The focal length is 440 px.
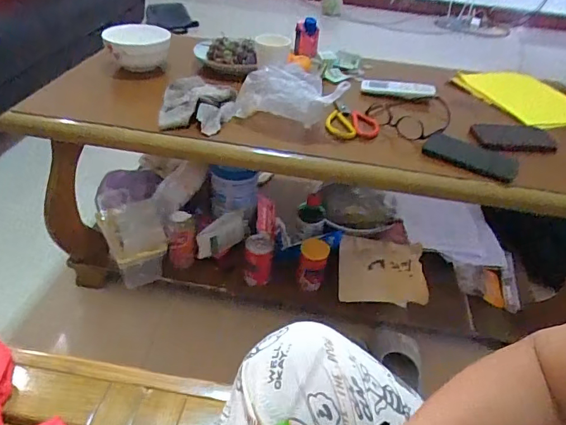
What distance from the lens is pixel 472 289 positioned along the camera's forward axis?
107.1 cm

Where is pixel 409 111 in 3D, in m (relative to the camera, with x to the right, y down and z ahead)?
(0.277, -0.221, 0.950)

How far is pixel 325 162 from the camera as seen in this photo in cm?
76.0

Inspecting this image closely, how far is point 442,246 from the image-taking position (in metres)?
1.118

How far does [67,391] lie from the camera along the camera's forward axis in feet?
1.914

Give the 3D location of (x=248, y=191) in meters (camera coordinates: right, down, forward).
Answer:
(-0.089, -0.054, 1.123)

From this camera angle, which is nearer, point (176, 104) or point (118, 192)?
point (176, 104)

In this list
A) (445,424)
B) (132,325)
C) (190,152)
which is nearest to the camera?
(445,424)

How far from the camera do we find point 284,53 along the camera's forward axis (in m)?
0.958

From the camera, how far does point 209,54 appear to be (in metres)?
0.998

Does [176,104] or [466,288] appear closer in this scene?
[176,104]

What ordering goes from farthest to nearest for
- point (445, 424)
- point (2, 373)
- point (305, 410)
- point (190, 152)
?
point (190, 152), point (2, 373), point (305, 410), point (445, 424)

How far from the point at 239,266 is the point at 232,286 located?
52 mm

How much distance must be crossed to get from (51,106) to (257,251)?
1.863ft

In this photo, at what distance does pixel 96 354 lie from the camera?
1.183 meters

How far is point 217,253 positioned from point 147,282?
172 mm

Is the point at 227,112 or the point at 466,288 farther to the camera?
the point at 466,288

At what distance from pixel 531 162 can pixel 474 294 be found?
1.283 ft

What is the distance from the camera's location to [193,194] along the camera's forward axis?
3.562 feet

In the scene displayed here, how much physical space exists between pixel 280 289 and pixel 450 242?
0.468 meters

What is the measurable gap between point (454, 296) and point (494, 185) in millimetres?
411

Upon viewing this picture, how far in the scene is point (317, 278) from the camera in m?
1.005

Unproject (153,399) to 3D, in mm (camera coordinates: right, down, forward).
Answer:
(-172, 250, 581)
